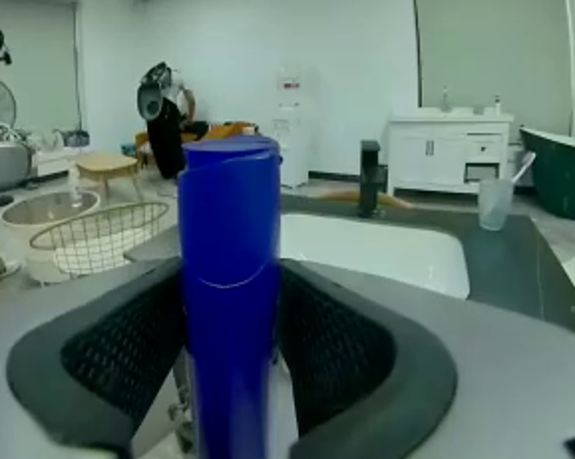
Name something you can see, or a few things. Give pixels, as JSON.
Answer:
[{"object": "upright blue bottle", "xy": [231, 320]}]

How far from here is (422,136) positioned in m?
2.340

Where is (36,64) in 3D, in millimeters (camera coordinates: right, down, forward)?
(-3299, -1920, 2654)

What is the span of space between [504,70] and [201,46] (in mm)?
3561

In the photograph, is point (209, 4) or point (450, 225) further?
point (209, 4)

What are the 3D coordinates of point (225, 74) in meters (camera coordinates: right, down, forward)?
(-0.765, -1.944, 3.385)

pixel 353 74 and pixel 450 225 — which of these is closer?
pixel 450 225

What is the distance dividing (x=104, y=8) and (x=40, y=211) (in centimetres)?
359.8

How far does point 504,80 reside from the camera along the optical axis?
2321mm

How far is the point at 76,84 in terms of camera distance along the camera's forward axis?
3.240m

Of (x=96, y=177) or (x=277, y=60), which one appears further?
(x=277, y=60)

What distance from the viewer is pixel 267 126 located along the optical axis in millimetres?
3476

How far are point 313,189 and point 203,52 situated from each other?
234.2 centimetres

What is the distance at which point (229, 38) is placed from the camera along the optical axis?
3.142 meters

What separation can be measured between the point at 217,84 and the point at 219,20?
0.859 m

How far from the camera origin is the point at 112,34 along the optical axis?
3.260 metres

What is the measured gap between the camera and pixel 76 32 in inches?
113.04

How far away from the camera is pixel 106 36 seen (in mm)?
3203
